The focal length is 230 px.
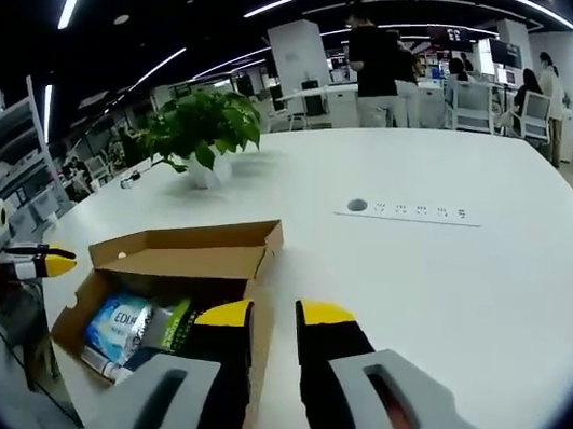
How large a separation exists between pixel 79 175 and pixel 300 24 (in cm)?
635.7

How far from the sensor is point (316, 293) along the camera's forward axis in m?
0.286

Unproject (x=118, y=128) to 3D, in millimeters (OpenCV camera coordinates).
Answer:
(-4417, -2218, 4459)

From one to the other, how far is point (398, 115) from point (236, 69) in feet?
15.197

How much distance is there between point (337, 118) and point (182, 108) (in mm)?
2756

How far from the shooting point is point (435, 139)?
2.077 ft

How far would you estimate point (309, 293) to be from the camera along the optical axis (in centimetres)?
28.9

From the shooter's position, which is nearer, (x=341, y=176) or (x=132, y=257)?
(x=132, y=257)

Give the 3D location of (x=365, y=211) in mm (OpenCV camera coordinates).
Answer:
(148, -4, 408)

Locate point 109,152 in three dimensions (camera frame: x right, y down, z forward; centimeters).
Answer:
(-438.1, -149.2, 423.0)

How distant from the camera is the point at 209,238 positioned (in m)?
0.385

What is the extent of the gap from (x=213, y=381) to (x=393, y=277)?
0.931 ft

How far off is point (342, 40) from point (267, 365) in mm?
6480

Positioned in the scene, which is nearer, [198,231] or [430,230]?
[430,230]

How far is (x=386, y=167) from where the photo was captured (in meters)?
0.535

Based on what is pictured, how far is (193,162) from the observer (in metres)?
0.598

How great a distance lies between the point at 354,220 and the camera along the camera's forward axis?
396 mm

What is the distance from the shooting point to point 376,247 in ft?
1.080

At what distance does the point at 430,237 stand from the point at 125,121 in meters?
6.673

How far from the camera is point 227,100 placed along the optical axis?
0.556 meters

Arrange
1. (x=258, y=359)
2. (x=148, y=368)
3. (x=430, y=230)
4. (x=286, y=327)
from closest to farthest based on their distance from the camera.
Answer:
1. (x=148, y=368)
2. (x=258, y=359)
3. (x=286, y=327)
4. (x=430, y=230)

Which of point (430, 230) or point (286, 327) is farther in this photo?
point (430, 230)

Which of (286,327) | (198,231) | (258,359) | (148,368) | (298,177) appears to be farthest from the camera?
(298,177)
